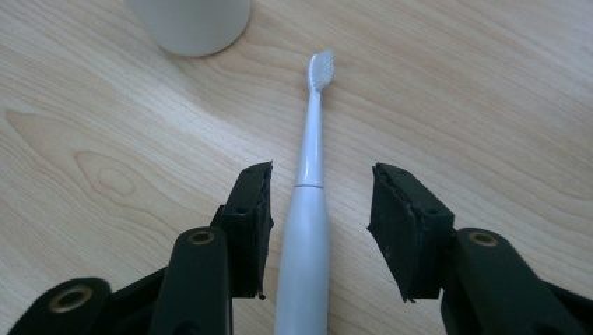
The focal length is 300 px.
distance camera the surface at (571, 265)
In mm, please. 160 mm
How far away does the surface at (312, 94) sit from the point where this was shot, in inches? 7.2 in
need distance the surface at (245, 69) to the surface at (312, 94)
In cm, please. 4.8 cm
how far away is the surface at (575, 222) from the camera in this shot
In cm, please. 16.6 cm
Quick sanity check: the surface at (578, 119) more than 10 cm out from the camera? Yes
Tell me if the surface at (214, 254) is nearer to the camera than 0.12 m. Yes
